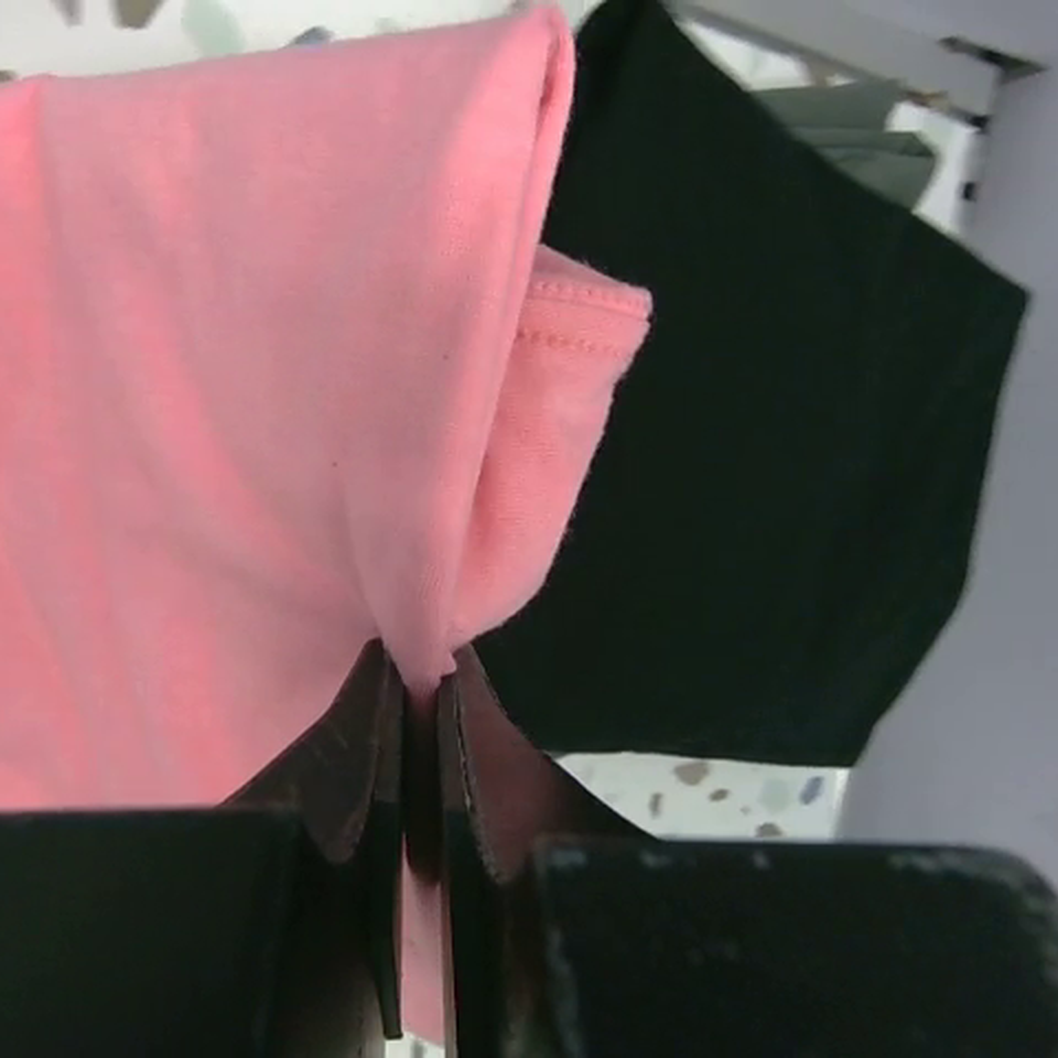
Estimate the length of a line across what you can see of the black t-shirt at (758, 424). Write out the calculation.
True size ≈ 23.7 cm
Endpoints: (703, 755), (805, 147)
Apparent size = √((805 − 703)² + (755 − 147)²) = 616 px
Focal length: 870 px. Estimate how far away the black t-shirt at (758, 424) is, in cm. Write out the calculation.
Distance from the camera = focal length × true size / apparent size = 870 × 23.7 / 616 = 33.5 cm
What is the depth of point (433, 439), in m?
0.124
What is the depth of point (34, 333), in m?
0.205
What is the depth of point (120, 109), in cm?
18.2
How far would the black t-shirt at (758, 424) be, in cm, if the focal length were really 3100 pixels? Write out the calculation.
Distance from the camera = focal length × true size / apparent size = 3100 × 23.7 / 616 = 119.3 cm
